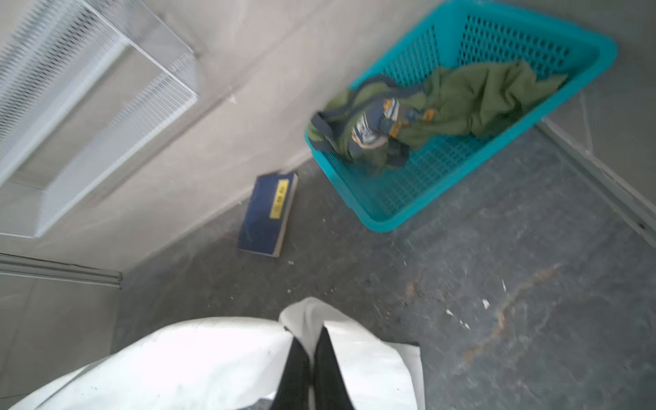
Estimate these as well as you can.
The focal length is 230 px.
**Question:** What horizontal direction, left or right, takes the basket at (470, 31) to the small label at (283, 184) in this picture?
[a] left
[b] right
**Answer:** [a] left

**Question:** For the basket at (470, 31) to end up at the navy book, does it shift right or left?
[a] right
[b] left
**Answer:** [b] left

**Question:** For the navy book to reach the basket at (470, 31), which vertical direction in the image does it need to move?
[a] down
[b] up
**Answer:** [b] up

